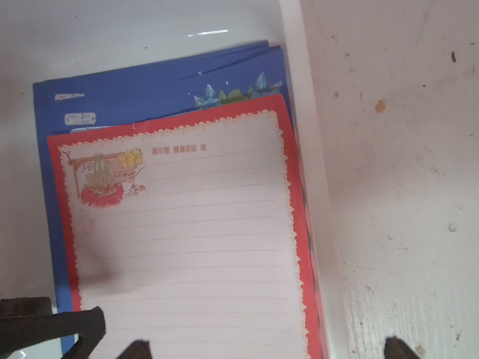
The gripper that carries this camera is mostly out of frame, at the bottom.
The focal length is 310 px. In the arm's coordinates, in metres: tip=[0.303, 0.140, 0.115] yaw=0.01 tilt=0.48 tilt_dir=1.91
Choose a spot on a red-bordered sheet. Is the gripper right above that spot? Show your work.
Red-bordered sheet: pixel (191, 263)
Spot straight below the gripper: (300, 263)
Error right in the image ≈ -0.072 m
Error up in the image ≈ -0.003 m
Image right, in the arm's axes = (cos(yaw), sin(yaw)) = (cos(0.01), sin(0.01)) = (1.000, 0.010)
Image up, in the arm's axes = (-sin(yaw), cos(yaw)) = (-0.010, 1.000)
Move = error right × image right + error up × image up = -0.072 × (1.000, 0.010) + (-0.003) × (-0.010, 1.000) = (-0.072, -0.004) m
New position = tip + move = (0.303, 0.140) + (-0.072, -0.004) = (0.231, 0.136) m
Distance to move = √((-0.072)² + (-0.004)²) = 0.072 m
Lined up (within 0.02 m)? 0.072 ≥ 0.02, so no
